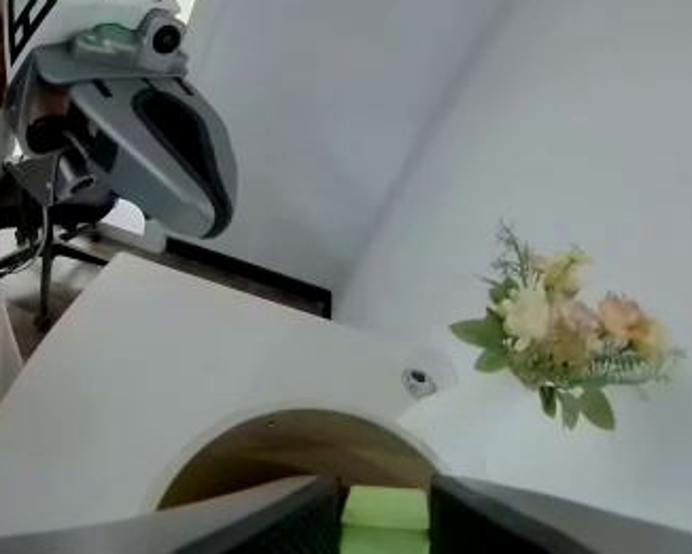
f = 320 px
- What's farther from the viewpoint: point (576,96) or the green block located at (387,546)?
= point (576,96)
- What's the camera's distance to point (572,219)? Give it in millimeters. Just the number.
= 422
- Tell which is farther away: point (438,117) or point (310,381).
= point (438,117)
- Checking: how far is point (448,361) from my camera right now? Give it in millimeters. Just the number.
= 581
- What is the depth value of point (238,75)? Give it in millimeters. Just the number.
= 1246
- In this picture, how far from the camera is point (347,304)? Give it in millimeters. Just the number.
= 1459
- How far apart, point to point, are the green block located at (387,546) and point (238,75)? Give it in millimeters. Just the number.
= 1568
